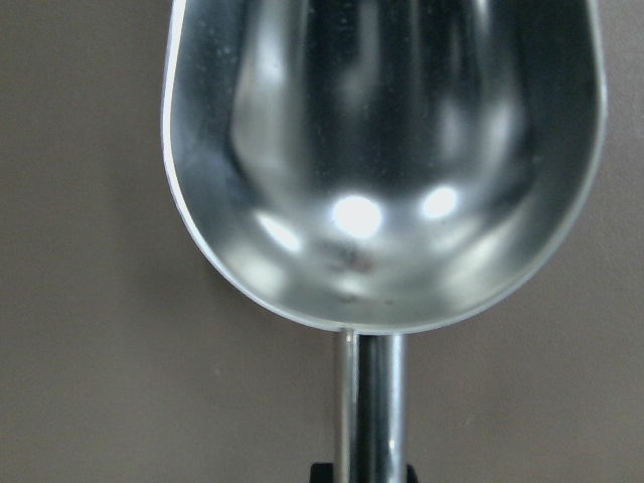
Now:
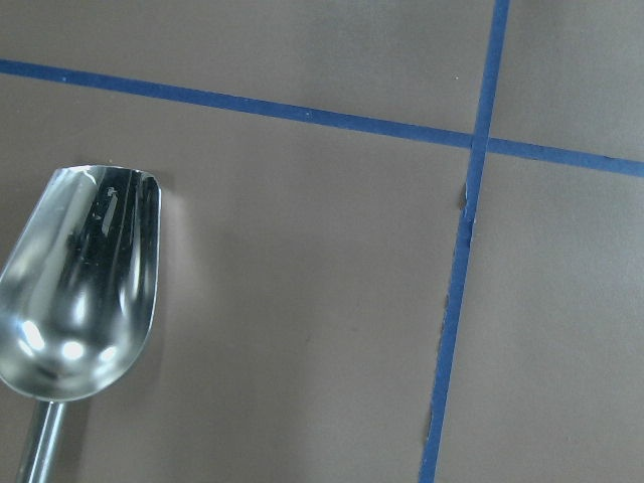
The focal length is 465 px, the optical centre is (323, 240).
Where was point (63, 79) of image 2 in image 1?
out of view
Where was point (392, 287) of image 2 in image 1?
out of view
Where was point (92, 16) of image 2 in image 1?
out of view
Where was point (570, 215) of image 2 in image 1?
out of view
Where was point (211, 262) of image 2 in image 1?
out of view
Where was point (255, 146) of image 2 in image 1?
out of view
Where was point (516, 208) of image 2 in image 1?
out of view
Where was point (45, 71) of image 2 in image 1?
out of view
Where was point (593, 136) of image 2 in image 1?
out of view
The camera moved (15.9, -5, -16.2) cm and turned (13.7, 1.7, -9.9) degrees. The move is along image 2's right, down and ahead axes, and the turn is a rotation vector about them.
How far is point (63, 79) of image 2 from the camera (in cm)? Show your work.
Same point in image 1: out of view, so can't triangulate
Depth: about 32.4 cm
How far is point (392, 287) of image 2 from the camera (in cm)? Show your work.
Same point in image 1: out of view, so can't triangulate
Depth: about 31.7 cm
